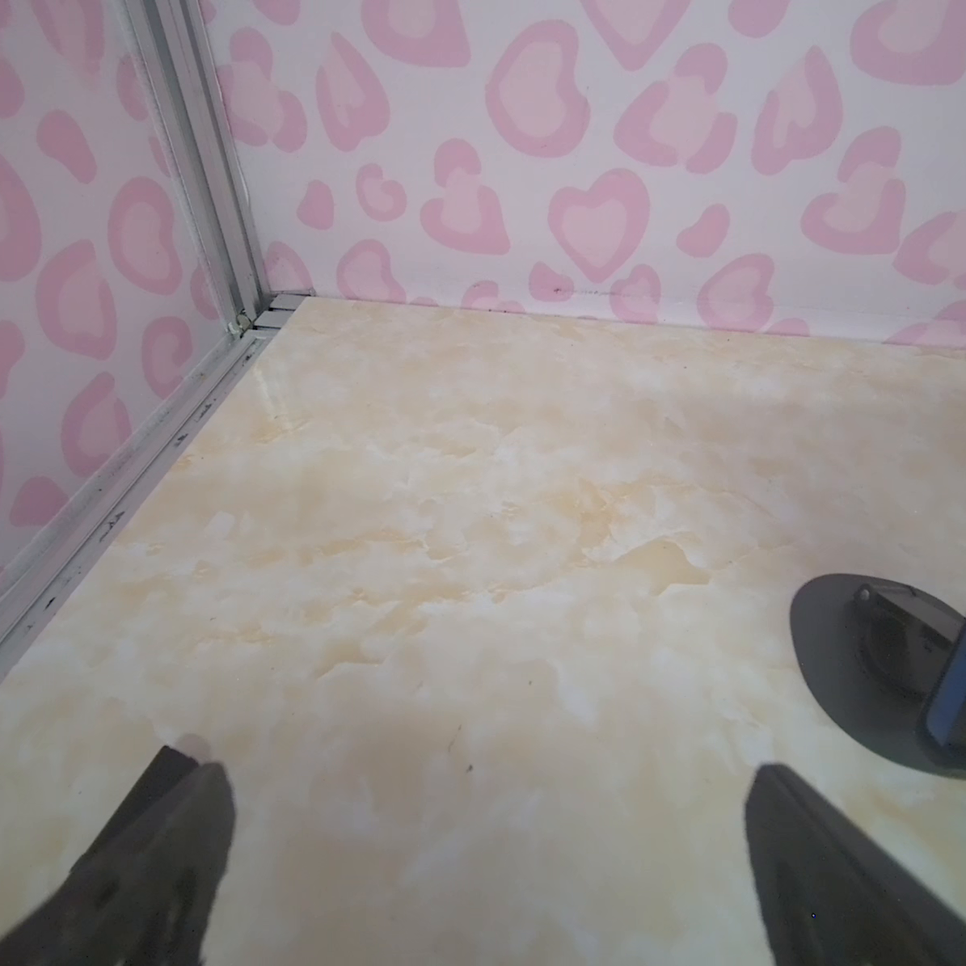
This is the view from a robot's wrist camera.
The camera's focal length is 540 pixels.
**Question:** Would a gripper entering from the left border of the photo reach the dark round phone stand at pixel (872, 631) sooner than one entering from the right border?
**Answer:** no

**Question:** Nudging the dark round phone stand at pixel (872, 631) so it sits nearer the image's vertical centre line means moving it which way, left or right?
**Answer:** left

